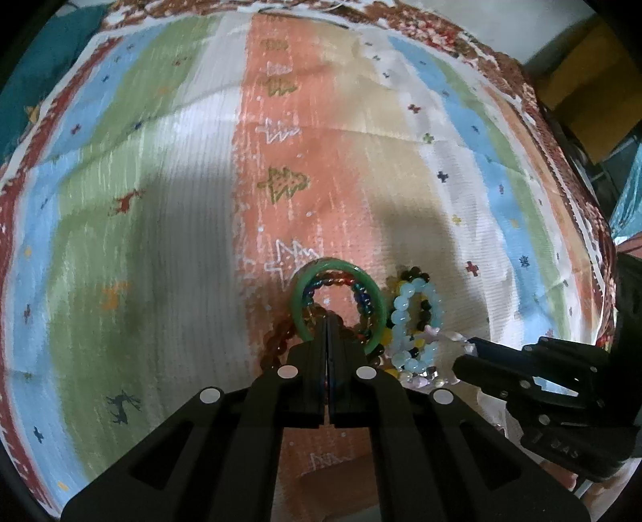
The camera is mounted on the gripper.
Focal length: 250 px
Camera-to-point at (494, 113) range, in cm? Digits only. 41.7
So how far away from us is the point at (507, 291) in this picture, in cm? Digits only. 23.2
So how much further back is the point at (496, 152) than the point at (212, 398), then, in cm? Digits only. 26.5
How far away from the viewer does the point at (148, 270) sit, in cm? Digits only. 14.4
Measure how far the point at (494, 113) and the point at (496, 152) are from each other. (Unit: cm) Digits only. 22.8
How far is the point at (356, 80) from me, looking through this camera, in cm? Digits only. 27.0
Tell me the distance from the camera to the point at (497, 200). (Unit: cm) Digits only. 28.2
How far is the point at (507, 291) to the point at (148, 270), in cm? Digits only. 35.3
